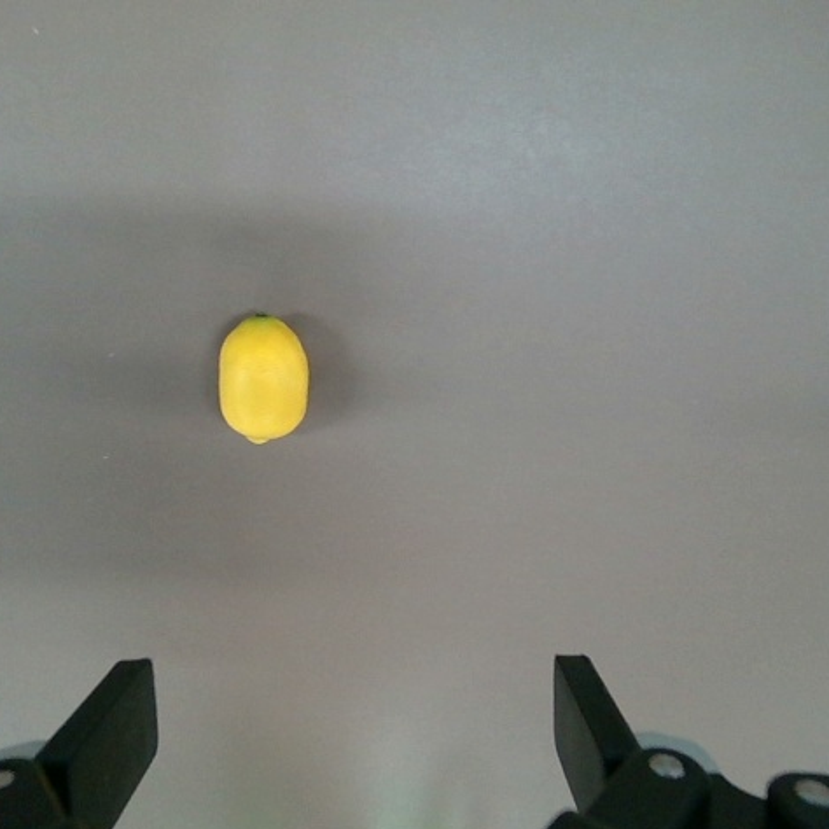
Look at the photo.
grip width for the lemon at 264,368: 6.0 centimetres
